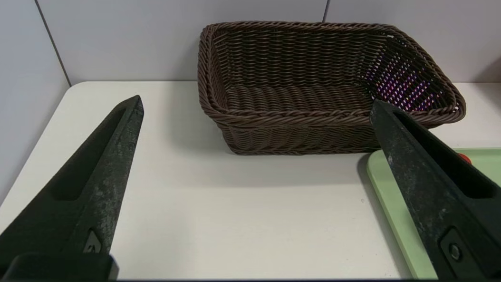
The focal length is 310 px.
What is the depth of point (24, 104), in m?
0.390
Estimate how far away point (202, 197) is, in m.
0.353
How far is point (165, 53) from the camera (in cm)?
47.7
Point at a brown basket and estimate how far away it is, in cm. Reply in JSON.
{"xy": [294, 77], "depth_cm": 48.7}
